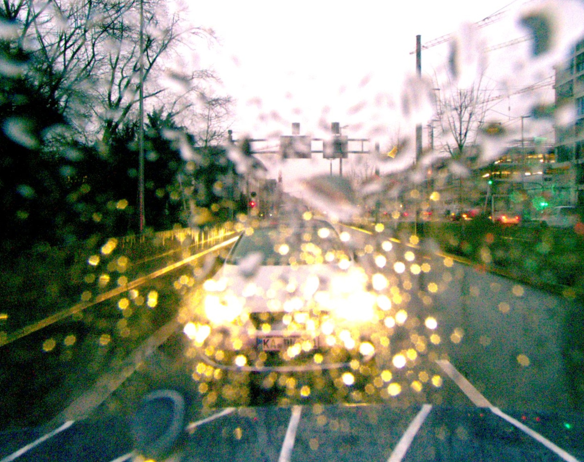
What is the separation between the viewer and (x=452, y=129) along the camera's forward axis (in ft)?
44.7

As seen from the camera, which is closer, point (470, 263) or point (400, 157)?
point (470, 263)

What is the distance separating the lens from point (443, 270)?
9959 mm

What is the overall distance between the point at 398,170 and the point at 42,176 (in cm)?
1920

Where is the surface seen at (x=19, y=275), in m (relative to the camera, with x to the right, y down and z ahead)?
(-4.46, 0.71, 6.39)

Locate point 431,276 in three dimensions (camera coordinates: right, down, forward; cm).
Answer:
(333, 106, 907)

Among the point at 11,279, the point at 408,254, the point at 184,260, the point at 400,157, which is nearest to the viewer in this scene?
the point at 11,279

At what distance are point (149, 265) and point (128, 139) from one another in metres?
12.4

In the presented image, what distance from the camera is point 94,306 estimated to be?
22.6ft

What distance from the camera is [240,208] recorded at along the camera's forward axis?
37.9 m

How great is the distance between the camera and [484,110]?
13.3 metres

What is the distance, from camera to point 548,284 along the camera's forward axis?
7063mm

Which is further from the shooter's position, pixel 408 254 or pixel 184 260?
pixel 408 254

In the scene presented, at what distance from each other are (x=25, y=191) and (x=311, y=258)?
6509 mm

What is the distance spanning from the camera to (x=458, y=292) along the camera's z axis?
292 inches

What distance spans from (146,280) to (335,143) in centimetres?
2199

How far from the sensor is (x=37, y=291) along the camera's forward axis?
6866 mm

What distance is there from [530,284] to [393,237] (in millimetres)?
12457

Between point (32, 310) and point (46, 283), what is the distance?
2.22 ft

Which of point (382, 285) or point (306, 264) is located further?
point (382, 285)

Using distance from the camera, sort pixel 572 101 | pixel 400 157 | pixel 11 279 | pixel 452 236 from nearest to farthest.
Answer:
pixel 11 279, pixel 452 236, pixel 400 157, pixel 572 101

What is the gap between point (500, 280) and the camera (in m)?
8.28

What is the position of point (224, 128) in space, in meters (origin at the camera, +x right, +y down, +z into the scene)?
(-5.56, -8.53, 31.41)
